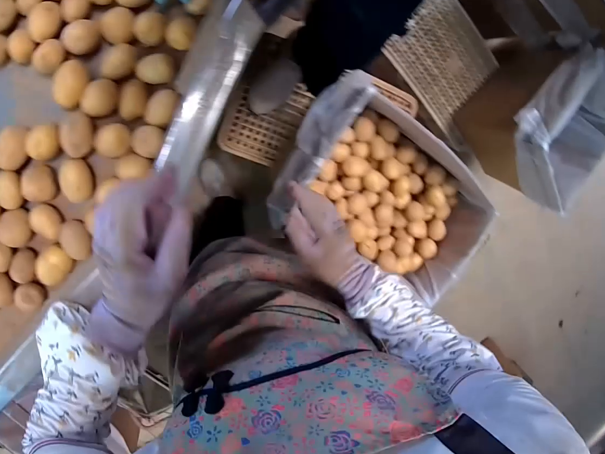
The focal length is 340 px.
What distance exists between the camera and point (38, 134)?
27.1 cm

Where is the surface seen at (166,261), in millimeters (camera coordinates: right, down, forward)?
(-109, 30, 254)

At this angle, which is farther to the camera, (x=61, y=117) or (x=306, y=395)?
(x=61, y=117)

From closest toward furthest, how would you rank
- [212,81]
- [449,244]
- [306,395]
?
1. [306,395]
2. [212,81]
3. [449,244]

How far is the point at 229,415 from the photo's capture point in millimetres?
232

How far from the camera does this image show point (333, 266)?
17.41 inches

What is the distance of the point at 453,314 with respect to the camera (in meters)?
1.744

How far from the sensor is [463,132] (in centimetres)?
104.3

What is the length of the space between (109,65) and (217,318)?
39.4 centimetres

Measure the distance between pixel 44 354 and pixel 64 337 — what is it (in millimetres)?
83

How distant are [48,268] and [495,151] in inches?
48.34

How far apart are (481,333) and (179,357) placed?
84.14 inches

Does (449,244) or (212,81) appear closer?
(212,81)

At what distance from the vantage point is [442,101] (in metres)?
0.987

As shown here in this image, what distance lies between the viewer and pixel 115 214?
9.13 inches

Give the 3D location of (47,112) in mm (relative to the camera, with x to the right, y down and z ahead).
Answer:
(-291, -121, 283)

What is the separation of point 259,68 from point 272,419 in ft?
2.822

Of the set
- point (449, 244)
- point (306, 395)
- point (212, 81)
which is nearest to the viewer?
point (306, 395)

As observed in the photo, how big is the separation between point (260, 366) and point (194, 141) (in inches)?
8.53

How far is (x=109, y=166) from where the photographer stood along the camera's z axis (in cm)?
34.3

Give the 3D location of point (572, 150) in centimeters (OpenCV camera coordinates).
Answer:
(84.9, -20.8, 77.7)

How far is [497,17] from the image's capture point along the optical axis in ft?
3.091
